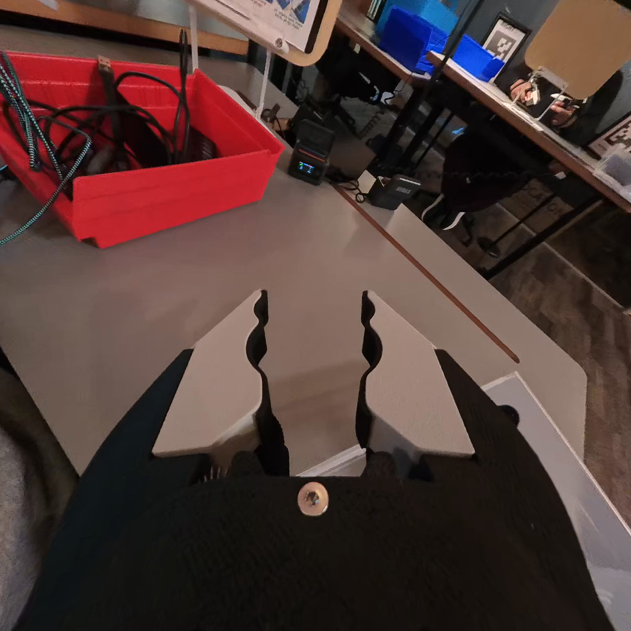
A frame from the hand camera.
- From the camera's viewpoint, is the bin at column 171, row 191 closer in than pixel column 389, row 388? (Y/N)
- N
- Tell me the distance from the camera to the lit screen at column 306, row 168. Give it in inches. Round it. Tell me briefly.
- About 22 inches.
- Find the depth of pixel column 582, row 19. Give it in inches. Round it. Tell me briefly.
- 40 inches, roughly.
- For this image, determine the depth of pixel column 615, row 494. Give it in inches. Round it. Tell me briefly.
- Looks like 56 inches.
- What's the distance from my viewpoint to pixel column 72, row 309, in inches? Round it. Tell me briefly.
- Roughly 11 inches from the viewpoint.
